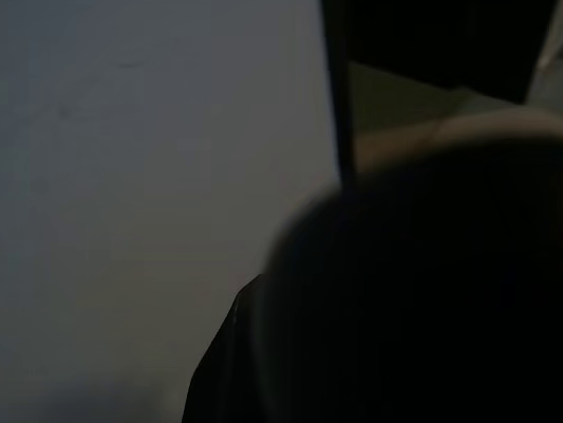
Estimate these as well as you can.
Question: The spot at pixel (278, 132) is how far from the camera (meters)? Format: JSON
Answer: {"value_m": 0.400}

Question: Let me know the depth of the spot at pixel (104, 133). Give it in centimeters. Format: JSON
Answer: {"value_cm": 26.7}

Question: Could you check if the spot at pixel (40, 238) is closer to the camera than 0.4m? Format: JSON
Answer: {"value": true}

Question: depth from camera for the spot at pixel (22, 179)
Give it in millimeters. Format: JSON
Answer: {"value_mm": 241}

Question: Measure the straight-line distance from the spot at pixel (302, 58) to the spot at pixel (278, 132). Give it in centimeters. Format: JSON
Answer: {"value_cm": 6.8}

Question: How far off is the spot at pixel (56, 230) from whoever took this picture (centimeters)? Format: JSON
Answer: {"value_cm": 27.1}

